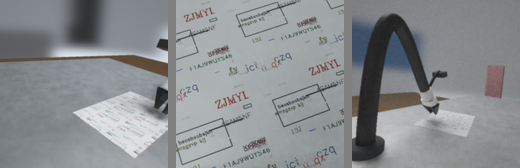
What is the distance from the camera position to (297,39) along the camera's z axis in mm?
220

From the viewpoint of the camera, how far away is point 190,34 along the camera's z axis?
0.687 feet

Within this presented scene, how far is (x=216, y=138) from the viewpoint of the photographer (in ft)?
0.615

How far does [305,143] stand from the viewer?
195 mm
